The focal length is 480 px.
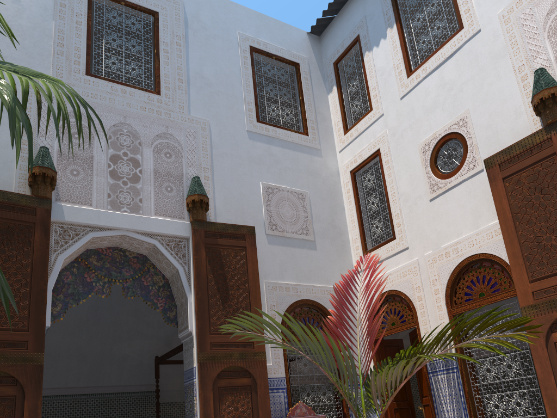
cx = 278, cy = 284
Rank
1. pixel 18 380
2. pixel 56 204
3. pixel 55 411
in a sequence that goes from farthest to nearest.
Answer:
pixel 55 411, pixel 56 204, pixel 18 380

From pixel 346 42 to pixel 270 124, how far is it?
4.54 ft

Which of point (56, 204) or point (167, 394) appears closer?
point (56, 204)

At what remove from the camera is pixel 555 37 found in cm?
324

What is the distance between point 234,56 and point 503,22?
259cm

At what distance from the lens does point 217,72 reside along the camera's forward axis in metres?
4.78

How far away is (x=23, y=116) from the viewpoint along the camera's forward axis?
225 centimetres

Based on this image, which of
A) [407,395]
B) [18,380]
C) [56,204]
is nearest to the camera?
[18,380]

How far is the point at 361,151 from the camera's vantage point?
16.2 feet

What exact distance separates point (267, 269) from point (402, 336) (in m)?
3.76

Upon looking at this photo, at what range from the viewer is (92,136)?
3.88 meters

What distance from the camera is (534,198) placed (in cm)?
320

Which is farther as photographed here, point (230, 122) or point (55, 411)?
point (55, 411)

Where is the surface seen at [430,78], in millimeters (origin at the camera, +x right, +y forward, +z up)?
(1341, 4202, 1817)

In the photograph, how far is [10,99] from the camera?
82.0 inches

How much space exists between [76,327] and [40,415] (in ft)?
10.4

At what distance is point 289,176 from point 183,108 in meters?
1.20

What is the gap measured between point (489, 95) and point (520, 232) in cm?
117

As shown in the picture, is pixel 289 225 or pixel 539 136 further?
pixel 289 225

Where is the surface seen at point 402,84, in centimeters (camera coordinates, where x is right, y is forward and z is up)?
(117, 449, 188)

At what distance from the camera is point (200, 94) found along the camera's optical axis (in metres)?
4.59

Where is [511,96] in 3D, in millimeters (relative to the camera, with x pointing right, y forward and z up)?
(1712, 3508, 1381)

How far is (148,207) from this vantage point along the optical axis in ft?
12.9
